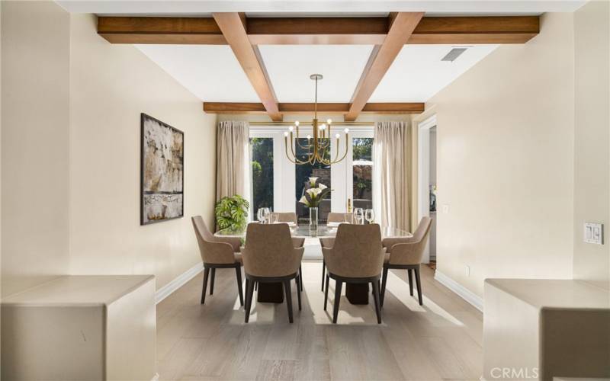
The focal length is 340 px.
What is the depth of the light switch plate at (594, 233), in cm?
196.1
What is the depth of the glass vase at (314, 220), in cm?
403.1
